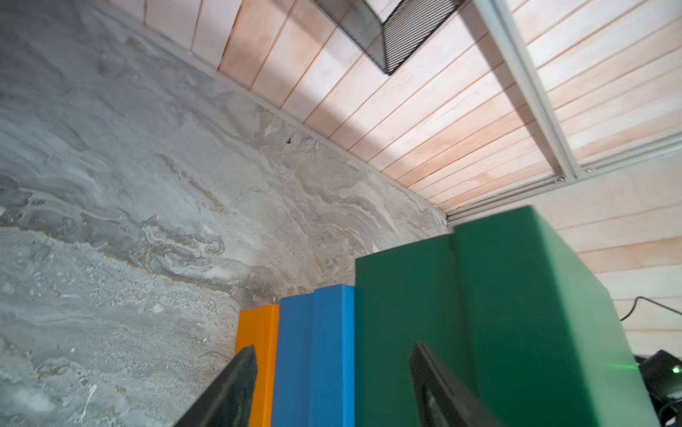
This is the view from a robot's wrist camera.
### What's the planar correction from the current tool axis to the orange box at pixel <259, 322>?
9.2 cm to the left, then 15.0 cm down

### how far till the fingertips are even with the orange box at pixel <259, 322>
14.4 cm

